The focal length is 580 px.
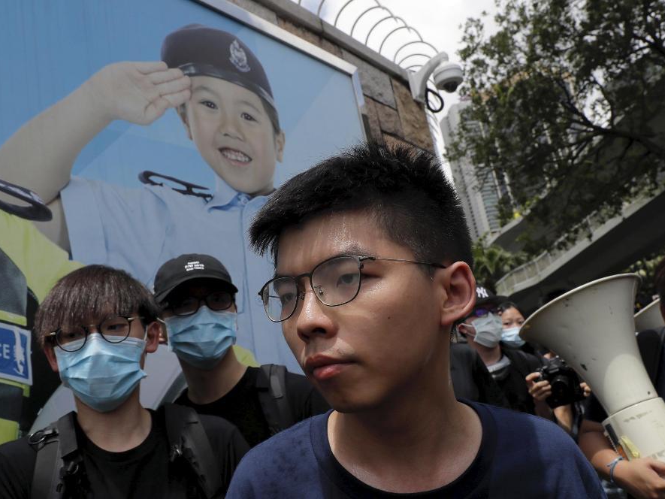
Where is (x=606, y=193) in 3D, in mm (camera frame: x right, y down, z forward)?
(5302, -1087, 11518)

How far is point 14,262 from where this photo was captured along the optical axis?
2846mm

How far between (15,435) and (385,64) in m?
5.42

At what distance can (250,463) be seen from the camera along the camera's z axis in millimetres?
1194

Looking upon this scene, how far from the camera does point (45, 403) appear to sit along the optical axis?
9.16 feet

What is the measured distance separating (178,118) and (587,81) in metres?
9.11

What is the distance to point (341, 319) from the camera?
3.40 ft

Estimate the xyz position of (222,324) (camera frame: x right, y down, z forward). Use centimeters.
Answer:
(-48, 33, 255)

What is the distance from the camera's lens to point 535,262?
2668 centimetres

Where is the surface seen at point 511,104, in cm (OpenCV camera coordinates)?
(329, -267, 1089)

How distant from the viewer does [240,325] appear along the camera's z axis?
398cm

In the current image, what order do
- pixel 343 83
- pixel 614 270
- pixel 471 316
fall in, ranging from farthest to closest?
pixel 614 270
pixel 343 83
pixel 471 316

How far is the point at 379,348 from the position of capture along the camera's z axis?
3.38 feet

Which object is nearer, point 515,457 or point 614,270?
point 515,457

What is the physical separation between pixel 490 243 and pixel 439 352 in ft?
105

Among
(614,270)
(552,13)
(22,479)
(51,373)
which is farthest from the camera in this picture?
(614,270)

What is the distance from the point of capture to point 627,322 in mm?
2176

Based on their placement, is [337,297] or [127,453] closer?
[337,297]

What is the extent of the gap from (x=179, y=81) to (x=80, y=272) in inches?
92.8

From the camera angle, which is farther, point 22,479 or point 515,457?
point 22,479

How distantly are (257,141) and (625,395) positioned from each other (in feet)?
10.9

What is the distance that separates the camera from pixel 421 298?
1092 mm

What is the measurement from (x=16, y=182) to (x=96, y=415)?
5.22 feet
